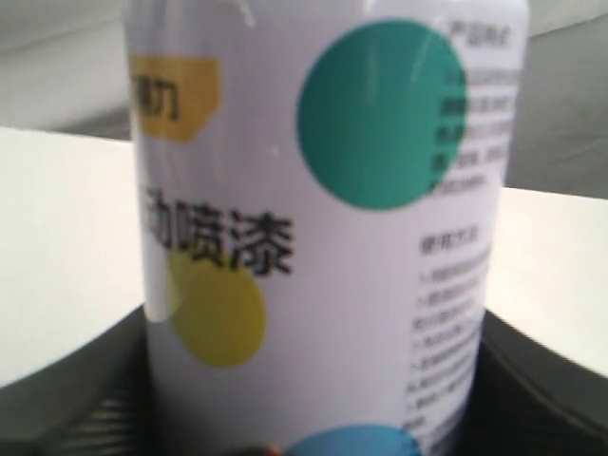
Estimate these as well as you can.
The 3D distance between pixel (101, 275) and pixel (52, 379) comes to 13.2 in.
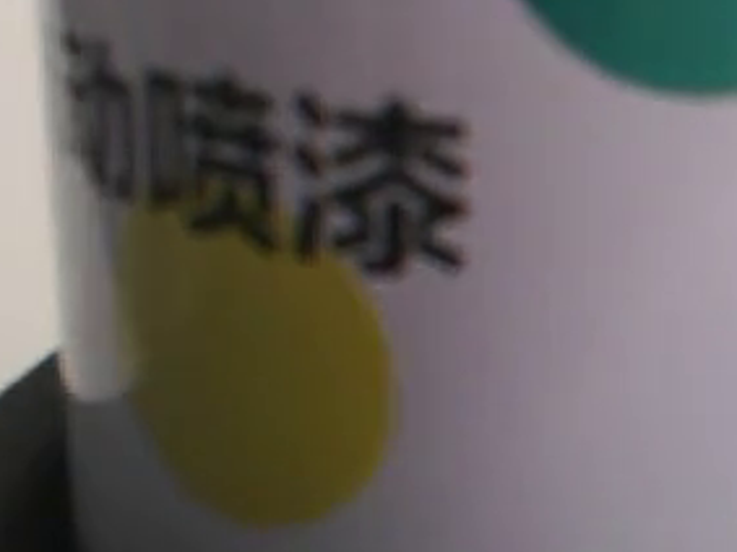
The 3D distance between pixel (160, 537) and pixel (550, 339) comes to 1.1 in.
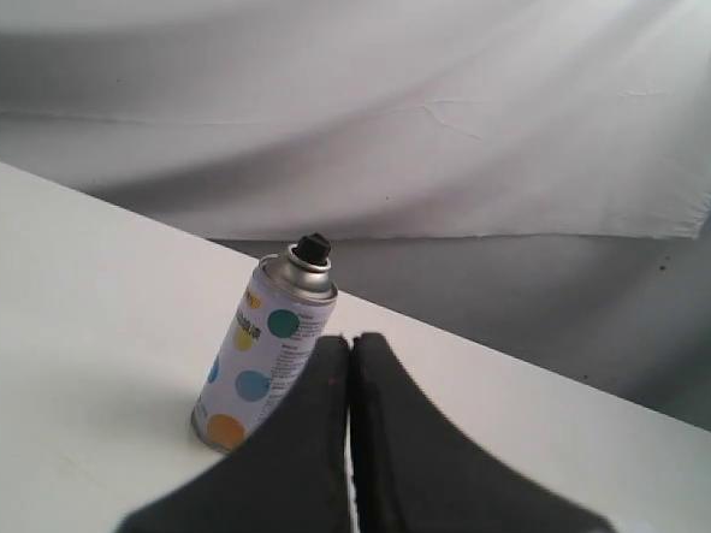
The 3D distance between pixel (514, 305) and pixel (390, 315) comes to 16.3 in.
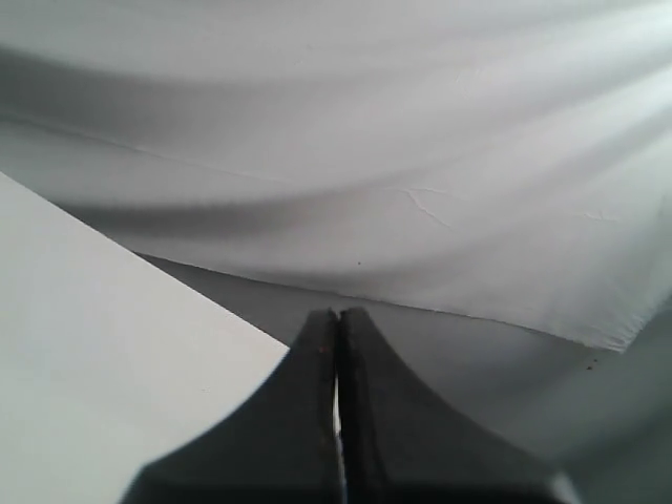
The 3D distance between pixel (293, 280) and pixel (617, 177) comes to 23.3 in.
